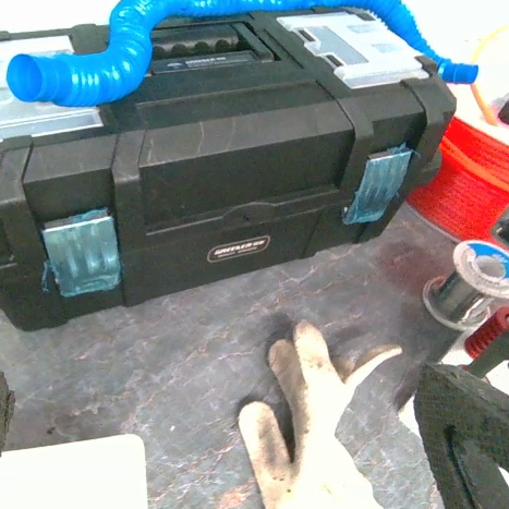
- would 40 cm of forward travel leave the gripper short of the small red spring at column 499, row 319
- no
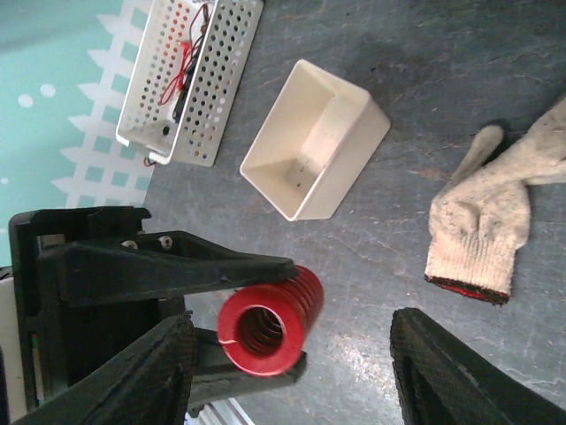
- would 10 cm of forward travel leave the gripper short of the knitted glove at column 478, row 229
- yes
